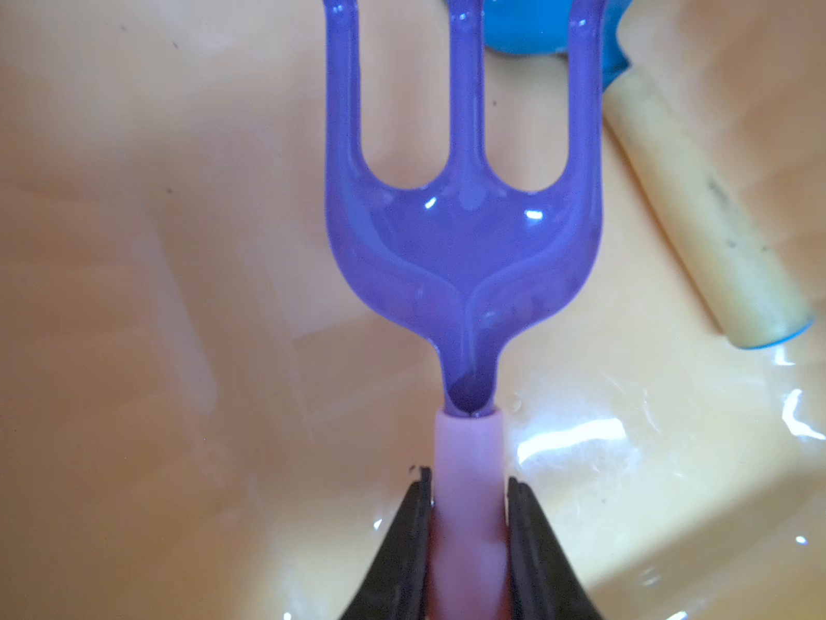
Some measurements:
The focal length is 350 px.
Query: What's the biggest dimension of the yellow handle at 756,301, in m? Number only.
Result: 0.100
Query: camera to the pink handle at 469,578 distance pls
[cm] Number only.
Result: 7.7
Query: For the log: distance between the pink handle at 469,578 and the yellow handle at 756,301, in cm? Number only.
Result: 11.7
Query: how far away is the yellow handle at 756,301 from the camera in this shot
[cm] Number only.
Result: 11.4
